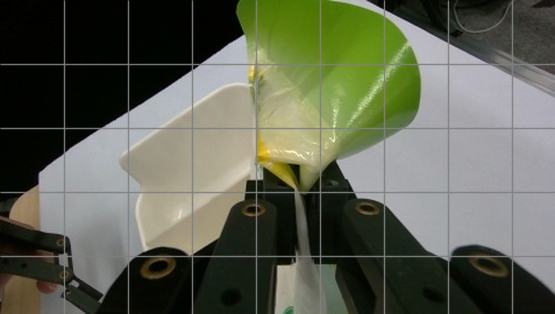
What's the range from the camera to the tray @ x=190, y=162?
about 26 cm
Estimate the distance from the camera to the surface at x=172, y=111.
about 38 cm
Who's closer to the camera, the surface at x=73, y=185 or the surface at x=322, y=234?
the surface at x=322, y=234
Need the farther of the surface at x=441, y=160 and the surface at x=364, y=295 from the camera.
the surface at x=441, y=160
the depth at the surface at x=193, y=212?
about 21 cm
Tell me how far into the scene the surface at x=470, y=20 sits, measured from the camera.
about 118 cm
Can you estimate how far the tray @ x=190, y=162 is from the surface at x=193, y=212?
about 6 cm
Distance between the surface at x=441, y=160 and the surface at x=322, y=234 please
about 20 cm
